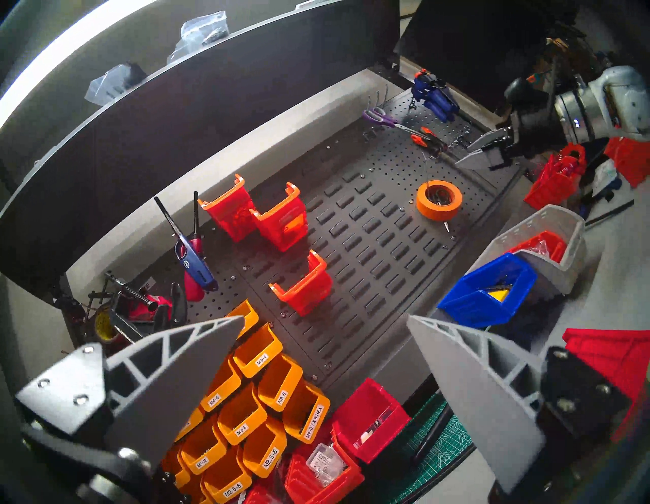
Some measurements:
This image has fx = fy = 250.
How far apart, point to point, are pixel <451, 202> and pixel <179, 91>? [cm] Reply in plain English.
=> I get 73.7 cm.
Need depth of pixel <451, 202> from the camera. [cm] Reply in plain English.
=> The depth is 63.9 cm.
Which is more close to camera, pixel <209, 153> or pixel <361, 382>? Reply in plain English.
=> Pixel <361, 382> is closest.
What distance separates pixel <467, 60> from the camera? [cm] Reply in plain English.
=> Close to 57.4 cm.
whether pixel <453, 249> is farther from the viewer than pixel <522, 106>
=> Yep.
